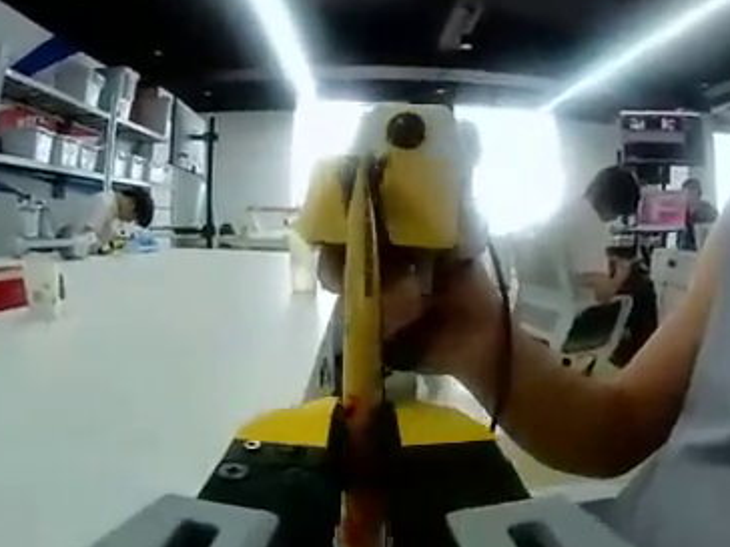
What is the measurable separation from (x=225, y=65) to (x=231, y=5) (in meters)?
1.322

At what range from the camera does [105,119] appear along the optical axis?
10.163 feet

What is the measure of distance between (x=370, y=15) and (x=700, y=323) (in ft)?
12.255

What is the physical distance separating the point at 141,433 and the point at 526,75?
5.171 metres

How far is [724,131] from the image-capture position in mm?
4041

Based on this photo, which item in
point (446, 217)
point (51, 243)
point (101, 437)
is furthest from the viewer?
point (51, 243)

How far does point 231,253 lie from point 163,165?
3.420 metres

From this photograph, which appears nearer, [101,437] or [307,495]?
[307,495]

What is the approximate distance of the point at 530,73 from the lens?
4.253 m

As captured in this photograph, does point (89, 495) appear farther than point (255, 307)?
No

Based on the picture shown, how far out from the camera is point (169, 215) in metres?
4.647

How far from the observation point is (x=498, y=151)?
16.460 feet

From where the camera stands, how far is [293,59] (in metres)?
3.907

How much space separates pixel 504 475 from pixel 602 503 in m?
0.472

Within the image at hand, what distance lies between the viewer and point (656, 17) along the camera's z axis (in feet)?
8.220

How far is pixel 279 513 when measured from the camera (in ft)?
0.227

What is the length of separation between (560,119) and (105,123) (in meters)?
5.348

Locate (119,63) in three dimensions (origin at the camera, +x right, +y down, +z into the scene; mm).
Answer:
(-2722, -2158, 3642)

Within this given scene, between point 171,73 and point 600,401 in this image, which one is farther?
point 171,73

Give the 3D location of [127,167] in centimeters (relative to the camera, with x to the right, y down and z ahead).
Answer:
(-240.6, -97.8, 370.7)

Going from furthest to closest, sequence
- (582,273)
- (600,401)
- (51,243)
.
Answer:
(582,273), (51,243), (600,401)

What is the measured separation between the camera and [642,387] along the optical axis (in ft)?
1.084

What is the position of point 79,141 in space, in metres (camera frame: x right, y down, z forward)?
(-2.387, -0.985, 2.818)
